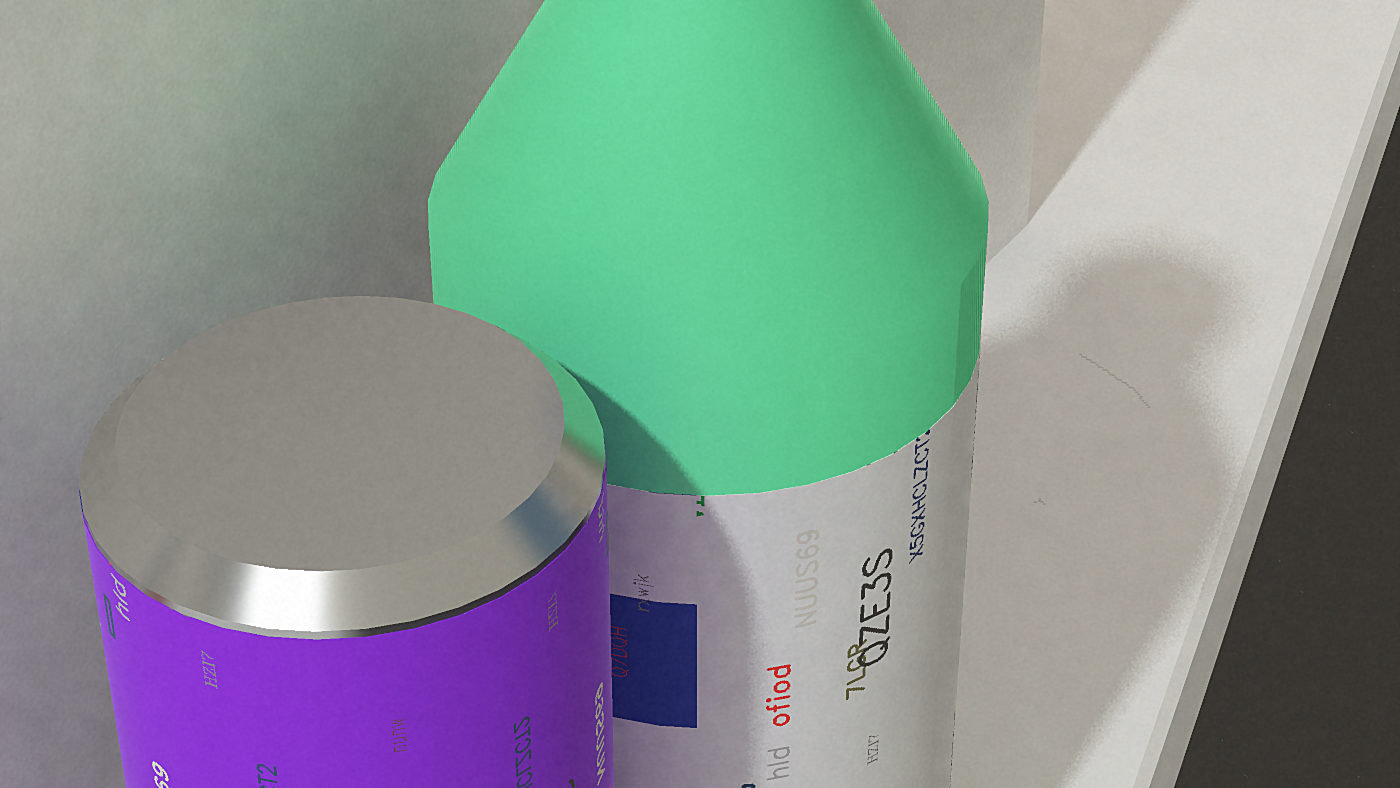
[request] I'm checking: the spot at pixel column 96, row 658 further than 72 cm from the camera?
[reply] Nope.
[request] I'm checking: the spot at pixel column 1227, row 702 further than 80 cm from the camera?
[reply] Yep.
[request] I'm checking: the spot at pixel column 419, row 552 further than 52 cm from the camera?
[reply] Nope.
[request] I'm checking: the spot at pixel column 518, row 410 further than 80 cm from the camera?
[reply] Nope.
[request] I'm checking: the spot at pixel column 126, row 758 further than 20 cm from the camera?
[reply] Yep.
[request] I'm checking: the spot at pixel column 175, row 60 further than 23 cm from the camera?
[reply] Yep.
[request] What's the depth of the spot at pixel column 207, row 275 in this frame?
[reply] Looks like 36.3 cm.
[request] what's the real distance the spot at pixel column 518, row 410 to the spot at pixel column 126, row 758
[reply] Around 5.6 cm.
